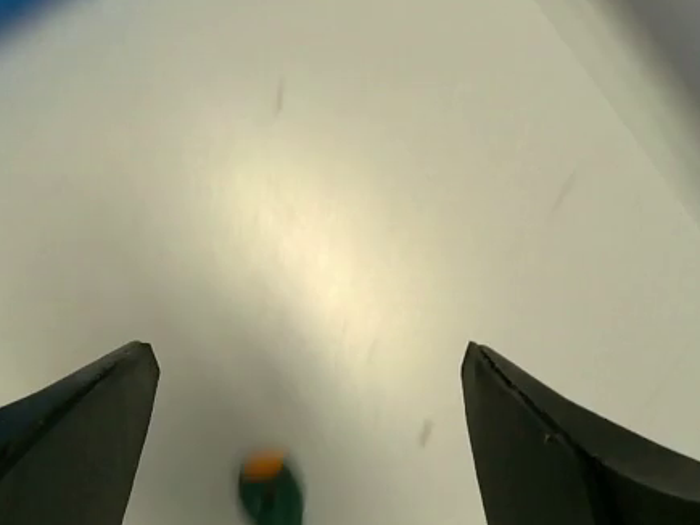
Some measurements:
1. How far is pixel (551, 282) from where the picture was taken (mm)?
368 millimeters.
2. From the camera, how far is pixel (243, 118) (mm)?
353 millimeters.
3. How distant is pixel (332, 2) from pixel (351, 504) (mm)?
283 millimeters.
4. what is distance of pixel (351, 504) to the camera
Use mm.
345 millimeters.
